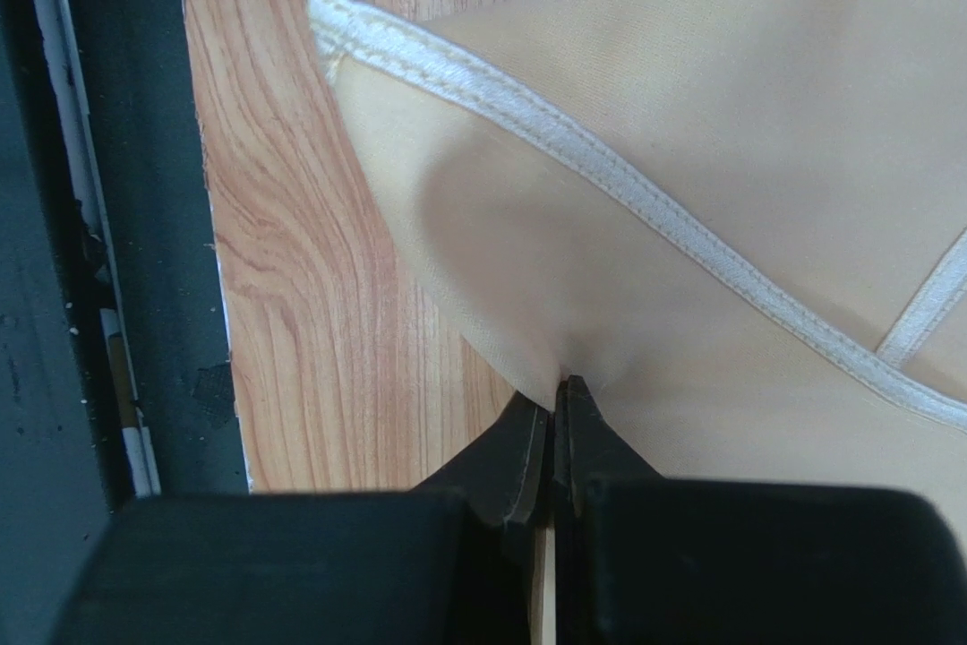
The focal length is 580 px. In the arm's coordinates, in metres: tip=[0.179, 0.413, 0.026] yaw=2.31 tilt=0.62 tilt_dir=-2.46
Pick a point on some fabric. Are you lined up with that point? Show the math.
Fabric: pixel (683, 180)
Spot straight below the gripper: (547, 372)
Offset right in the picture ≈ 0.035 m
Offset up in the picture ≈ 0.052 m
Picture right, in the arm's axes = (cos(yaw), sin(yaw)) = (cos(2.31), sin(2.31)) = (-0.674, 0.739)
Picture up, in the arm's axes = (-sin(yaw), cos(yaw)) = (-0.739, -0.674)
Move = offset right × picture right + offset up × picture up = 0.035 × (-0.674, 0.739) + 0.052 × (-0.739, -0.674) = (-0.062, -0.009) m
New position = tip + move = (0.179, 0.413) + (-0.062, -0.009) = (0.117, 0.404) m
Distance to move = √((-0.062)² + (-0.009)²) = 0.063 m
Lined up (within 0.02 m)? 0.063 ≥ 0.02, so no
